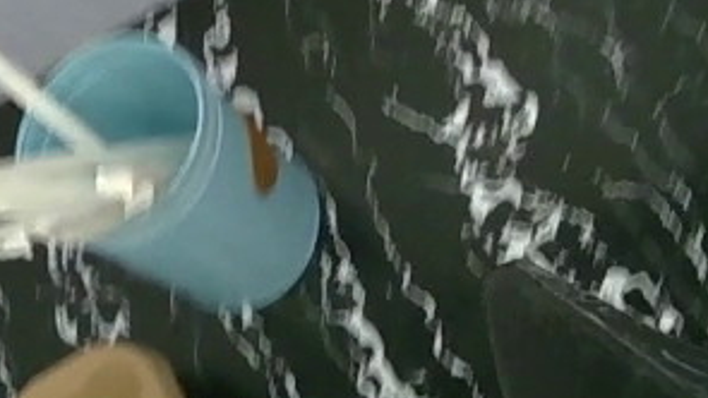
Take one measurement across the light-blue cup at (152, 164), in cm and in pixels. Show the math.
Physical size ≈ 18.4 cm
Opposite edges: (55, 69), (283, 292)
Size in pixels = √((283 − 55)² + (292 − 69)²) = 319 px
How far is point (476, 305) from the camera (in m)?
0.504
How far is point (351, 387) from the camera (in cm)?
51.7
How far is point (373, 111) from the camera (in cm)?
57.3
